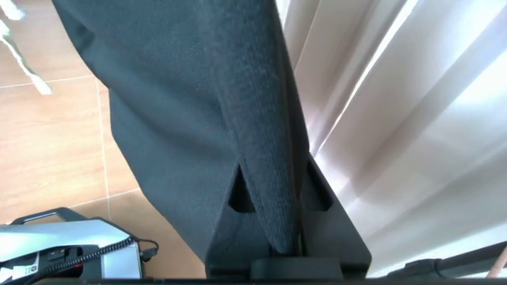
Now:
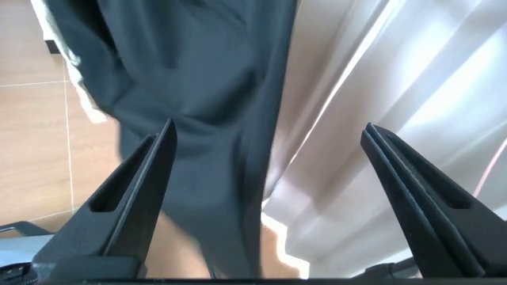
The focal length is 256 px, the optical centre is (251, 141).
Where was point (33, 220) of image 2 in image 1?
[72, 206]
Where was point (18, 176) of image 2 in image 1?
[59, 166]
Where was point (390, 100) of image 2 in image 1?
[435, 73]
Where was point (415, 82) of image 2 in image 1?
[468, 49]
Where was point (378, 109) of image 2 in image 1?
[421, 84]
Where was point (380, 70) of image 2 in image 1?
[424, 38]
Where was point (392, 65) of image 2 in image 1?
[439, 31]
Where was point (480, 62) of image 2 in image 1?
out of view
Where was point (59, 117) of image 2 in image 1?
[93, 109]
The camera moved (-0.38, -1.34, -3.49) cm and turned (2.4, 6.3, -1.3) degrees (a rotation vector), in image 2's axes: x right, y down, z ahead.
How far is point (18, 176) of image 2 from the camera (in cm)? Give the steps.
Same point in image 1: (59, 166)
Lens distortion: small
Corrected for the turn = (59, 166) rotated by (-2.4, -6.3, 1.3) degrees = (9, 175)
Parallax in x = 9 − 18 = -9 px, too small to triangulate
Depth by eye ≈ 110.5 cm
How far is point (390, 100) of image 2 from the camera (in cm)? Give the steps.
Same point in image 1: (435, 73)
Lens distortion: small
Corrected for the turn = (435, 73) rotated by (-2.4, -6.3, 1.3) degrees = (395, 92)
Parallax in y = 92 − 100 = -8 px, too small to triangulate
Depth by eye ≈ 61.6 cm
